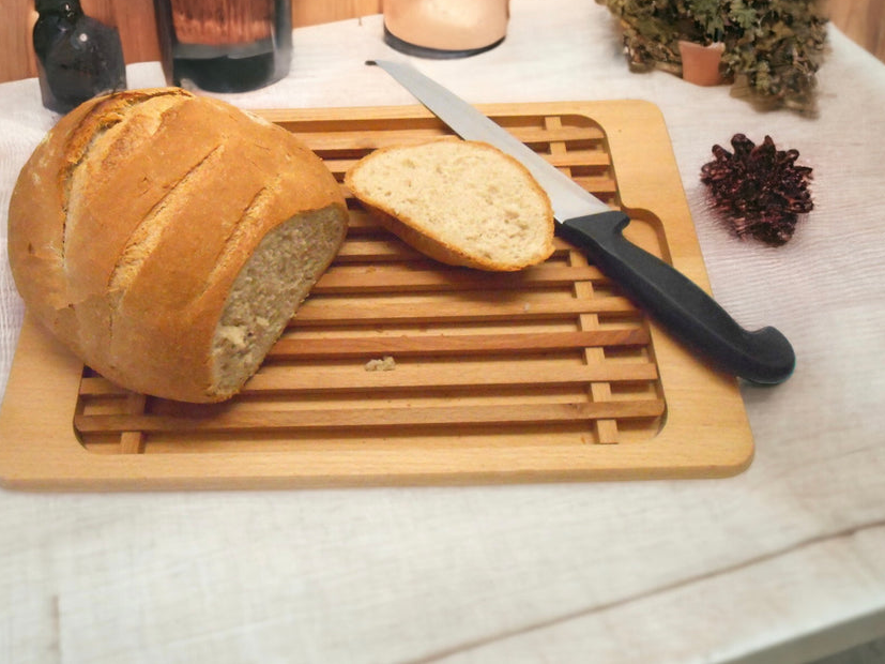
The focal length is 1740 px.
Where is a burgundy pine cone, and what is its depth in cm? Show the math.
Location: (758, 189)
Edge pixels: (713, 148), (795, 222)
Span in pixels = sqrt((795 - 713)**2 + (222 - 148)**2) = 110 px
True span ~ 6.3 cm
Depth = focal length * true span / span in pixels = 1740 * 6.3 / 110 = 99.7 cm
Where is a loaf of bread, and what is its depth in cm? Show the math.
Location: (170, 239)
Edge pixels: (9, 236), (340, 242)
Span in pixels = sqrt((340 - 9)**2 + (242 - 236)**2) = 331 px
True span ~ 16.4 cm
Depth = focal length * true span / span in pixels = 1740 * 16.4 / 331 = 86.2 cm
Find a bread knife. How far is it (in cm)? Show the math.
Location: (616, 251)
Edge pixels: (377, 60), (778, 382)
Span in pixels = sqrt((778 - 377)**2 + (382 - 60)**2) = 514 px
True span ~ 26.8 cm
Depth = focal length * true span / span in pixels = 1740 * 26.8 / 514 = 90.7 cm
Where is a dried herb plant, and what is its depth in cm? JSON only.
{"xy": [727, 14], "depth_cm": 112.9}
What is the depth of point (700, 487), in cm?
83.2
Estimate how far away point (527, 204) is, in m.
0.951
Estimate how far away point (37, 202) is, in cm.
87.4
